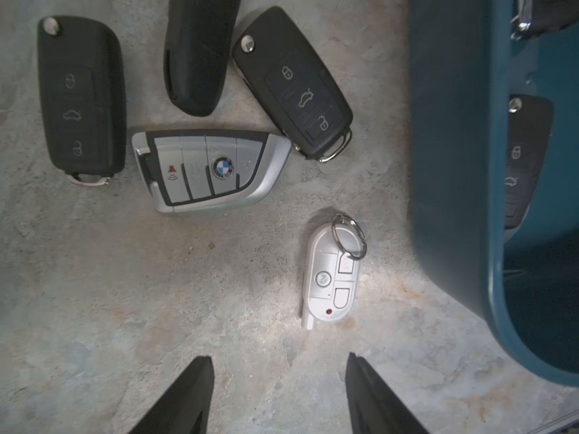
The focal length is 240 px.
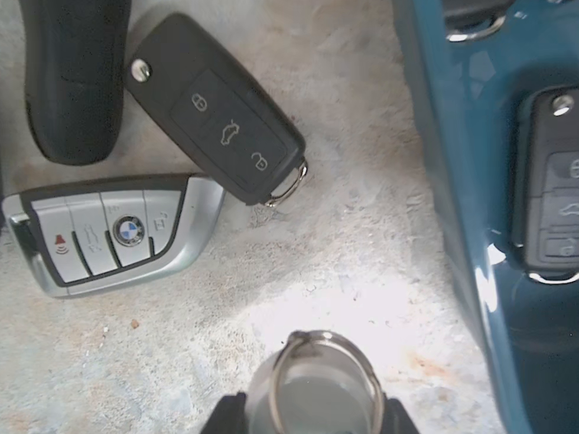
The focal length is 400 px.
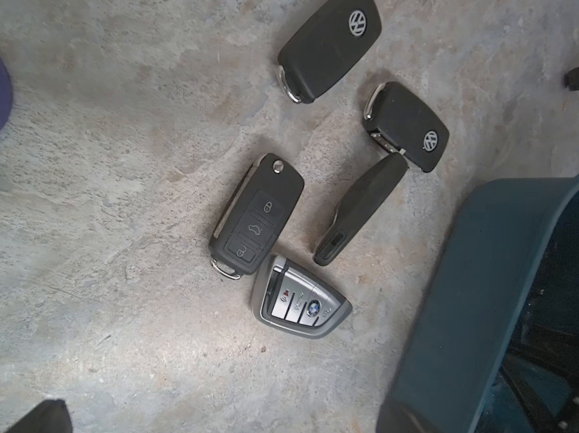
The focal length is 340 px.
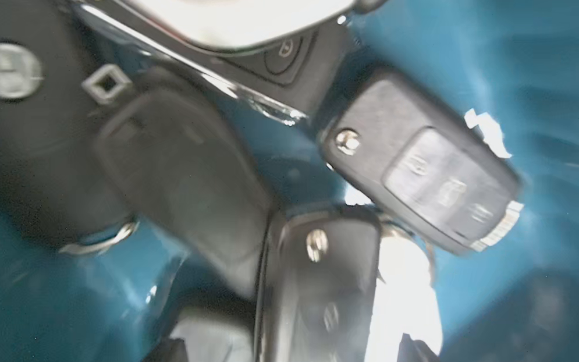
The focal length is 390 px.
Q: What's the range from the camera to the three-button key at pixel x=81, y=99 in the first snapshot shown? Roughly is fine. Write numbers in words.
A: Eleven centimetres.
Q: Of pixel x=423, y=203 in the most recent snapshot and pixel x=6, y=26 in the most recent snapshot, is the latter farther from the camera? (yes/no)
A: No.
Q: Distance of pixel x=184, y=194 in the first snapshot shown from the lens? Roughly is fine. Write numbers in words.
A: Twelve centimetres.
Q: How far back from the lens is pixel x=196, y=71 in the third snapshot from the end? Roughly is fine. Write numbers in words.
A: Thirteen centimetres.
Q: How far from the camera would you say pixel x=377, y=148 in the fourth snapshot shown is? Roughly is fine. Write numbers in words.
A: Eleven centimetres.
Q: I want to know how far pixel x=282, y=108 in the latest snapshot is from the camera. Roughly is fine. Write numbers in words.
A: Ten centimetres.
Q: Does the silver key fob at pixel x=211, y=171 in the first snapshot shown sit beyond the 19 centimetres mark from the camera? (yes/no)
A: No.
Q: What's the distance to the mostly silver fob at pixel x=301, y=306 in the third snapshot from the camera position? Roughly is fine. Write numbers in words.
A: Twenty-one centimetres.
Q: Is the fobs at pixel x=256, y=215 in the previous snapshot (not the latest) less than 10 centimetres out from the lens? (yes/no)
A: No.
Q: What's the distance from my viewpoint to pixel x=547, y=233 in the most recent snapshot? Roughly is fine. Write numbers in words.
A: Fourteen centimetres.
